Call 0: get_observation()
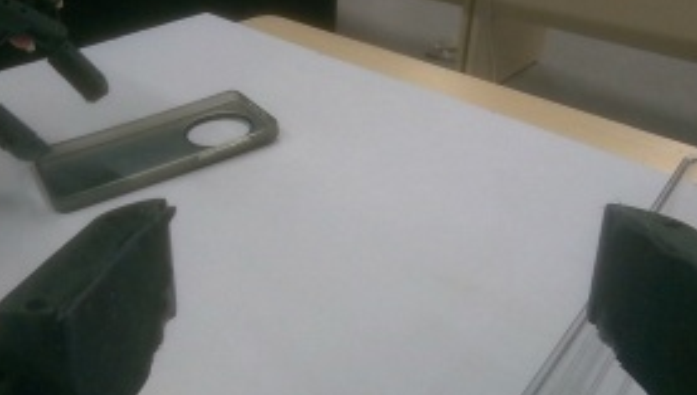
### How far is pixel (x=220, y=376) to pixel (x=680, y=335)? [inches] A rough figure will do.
Straight-line distance, pixel (x=220, y=376) to pixel (x=680, y=335): 8 in.

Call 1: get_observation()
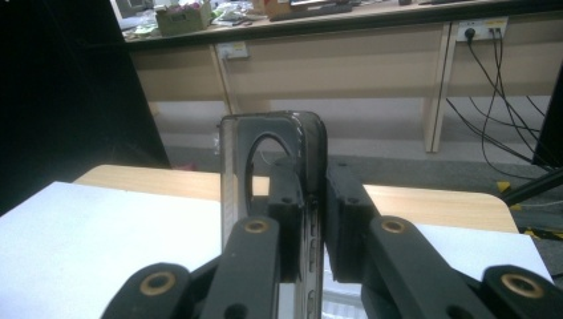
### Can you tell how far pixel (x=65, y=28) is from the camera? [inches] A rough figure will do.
The distance between the camera and pixel (x=65, y=28) comes out to 48 in.

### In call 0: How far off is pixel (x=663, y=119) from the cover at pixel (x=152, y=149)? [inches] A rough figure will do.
Straight-line distance, the cover at pixel (x=152, y=149) to pixel (x=663, y=119): 77 in.

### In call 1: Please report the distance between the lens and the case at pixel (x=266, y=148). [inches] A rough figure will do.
The case at pixel (x=266, y=148) sits 5 in from the camera.

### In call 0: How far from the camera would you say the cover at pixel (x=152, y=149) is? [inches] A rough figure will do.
The scene depth at the cover at pixel (x=152, y=149) is 16 in.

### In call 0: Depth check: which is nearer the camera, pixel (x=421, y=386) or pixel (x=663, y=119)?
Between pixel (x=421, y=386) and pixel (x=663, y=119), the lens is nearest to pixel (x=421, y=386).

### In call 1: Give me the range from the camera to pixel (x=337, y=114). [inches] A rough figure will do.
The camera is separated from pixel (x=337, y=114) by 87 in.

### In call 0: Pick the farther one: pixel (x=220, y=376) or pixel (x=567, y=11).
Seen from the camera, of pixel (x=220, y=376) and pixel (x=567, y=11) the further one is pixel (x=567, y=11).

